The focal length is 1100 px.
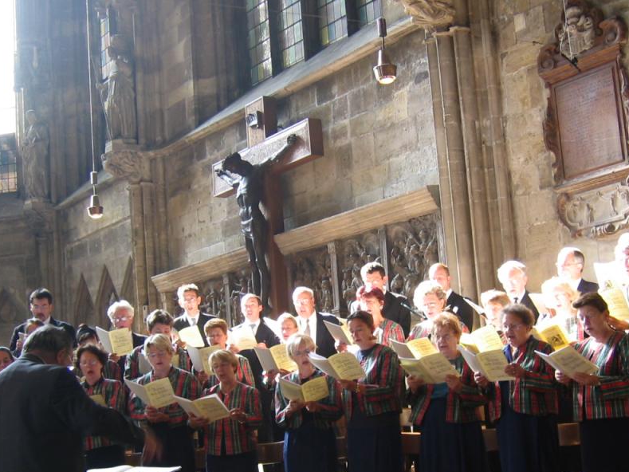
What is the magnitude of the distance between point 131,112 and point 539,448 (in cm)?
1104

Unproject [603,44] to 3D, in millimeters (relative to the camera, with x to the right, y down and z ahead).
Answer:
(2606, -1725, 9960)

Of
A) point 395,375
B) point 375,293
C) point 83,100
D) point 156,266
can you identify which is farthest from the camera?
point 83,100

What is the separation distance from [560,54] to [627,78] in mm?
805

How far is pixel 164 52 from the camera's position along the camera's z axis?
54.0 ft

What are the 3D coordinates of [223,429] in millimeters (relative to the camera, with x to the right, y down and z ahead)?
(-614, 1307, 7424)

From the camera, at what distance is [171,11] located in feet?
53.7

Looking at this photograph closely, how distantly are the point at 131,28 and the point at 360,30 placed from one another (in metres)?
4.37

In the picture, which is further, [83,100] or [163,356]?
[83,100]

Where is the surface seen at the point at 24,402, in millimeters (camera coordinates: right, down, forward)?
(-1250, 717, 4753)

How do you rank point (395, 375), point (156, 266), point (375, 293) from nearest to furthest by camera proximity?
point (395, 375)
point (375, 293)
point (156, 266)

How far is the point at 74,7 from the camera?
19.7 metres

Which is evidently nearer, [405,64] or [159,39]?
[405,64]

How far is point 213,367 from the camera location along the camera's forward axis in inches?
296

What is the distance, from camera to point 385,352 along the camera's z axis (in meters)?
7.06

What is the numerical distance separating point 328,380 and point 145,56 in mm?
10310

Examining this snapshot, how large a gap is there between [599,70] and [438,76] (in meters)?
1.70

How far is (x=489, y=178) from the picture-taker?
10813 mm

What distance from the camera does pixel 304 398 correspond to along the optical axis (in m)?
7.06

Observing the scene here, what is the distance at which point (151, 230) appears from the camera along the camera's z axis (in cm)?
1604

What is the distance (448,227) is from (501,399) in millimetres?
4393

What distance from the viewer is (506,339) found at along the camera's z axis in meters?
7.11

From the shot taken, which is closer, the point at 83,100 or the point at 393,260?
the point at 393,260
